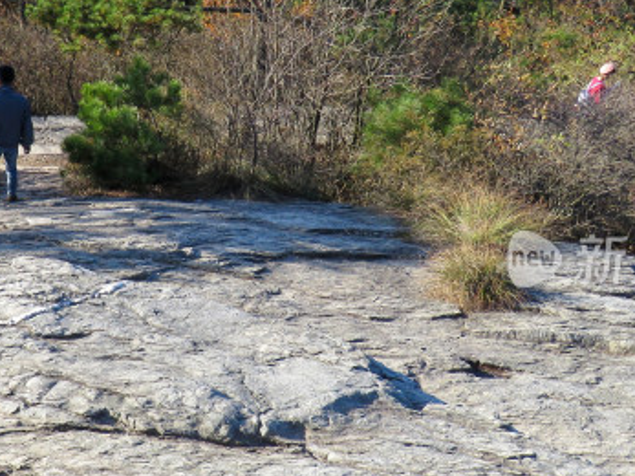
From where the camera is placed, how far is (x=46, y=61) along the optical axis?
58.7 feet

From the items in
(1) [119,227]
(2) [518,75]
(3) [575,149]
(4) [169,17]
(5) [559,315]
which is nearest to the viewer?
(5) [559,315]

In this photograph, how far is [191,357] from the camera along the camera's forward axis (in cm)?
487

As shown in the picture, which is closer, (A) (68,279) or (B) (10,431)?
(B) (10,431)

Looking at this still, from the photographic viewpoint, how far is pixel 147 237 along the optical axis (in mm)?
7569

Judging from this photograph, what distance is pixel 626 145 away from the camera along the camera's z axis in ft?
31.7

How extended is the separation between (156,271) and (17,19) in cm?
1514

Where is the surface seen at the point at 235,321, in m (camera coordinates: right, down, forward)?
(-0.58, 0.58, 5.61)

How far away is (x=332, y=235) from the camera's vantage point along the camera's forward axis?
8.44m

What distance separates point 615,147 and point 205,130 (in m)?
5.01

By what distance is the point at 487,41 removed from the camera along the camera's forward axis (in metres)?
15.8

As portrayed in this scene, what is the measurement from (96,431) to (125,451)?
0.26 m

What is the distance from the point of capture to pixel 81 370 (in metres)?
4.56

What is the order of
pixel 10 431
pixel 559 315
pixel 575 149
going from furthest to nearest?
1. pixel 575 149
2. pixel 559 315
3. pixel 10 431

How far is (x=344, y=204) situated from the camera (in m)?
10.3

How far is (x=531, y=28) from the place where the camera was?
1702 cm

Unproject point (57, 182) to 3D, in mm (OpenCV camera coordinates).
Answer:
(-3719, -807, 11261)

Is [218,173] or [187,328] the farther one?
[218,173]

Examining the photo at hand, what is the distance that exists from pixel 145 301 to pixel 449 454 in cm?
253

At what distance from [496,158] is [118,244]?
15.7 ft

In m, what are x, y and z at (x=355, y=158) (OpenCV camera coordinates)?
(0.44, -1.01, 10.64)

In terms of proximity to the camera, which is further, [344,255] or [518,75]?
[518,75]

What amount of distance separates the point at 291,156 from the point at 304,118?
550 millimetres
